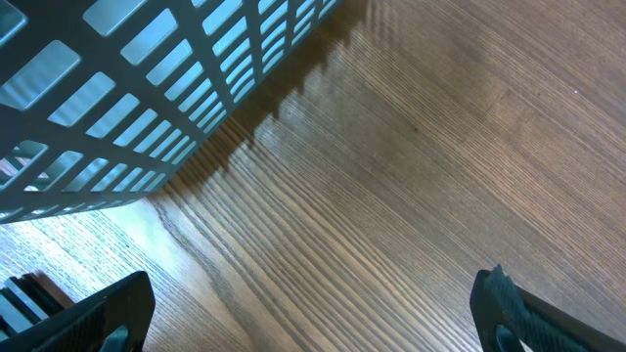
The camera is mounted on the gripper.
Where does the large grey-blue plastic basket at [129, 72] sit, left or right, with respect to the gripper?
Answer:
Left.
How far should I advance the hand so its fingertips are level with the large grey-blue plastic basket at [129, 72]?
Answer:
~2.7 in.
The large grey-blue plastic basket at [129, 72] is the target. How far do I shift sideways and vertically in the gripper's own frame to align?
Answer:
Left by 3.0 in; up by 2.1 in.
